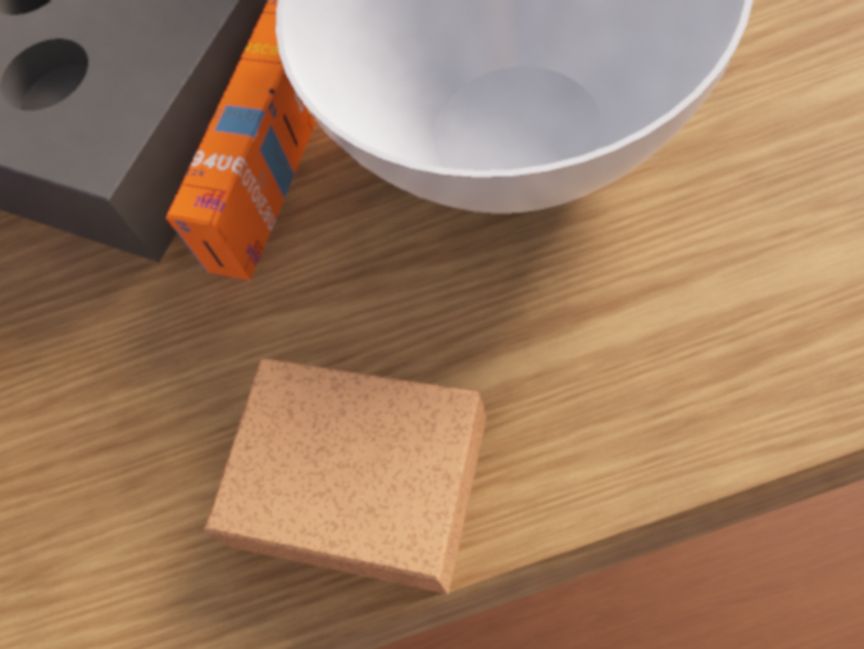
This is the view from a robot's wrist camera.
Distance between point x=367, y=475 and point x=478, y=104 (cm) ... 12.4
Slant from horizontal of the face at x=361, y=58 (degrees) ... 58
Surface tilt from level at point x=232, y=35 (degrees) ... 90
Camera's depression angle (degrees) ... 61
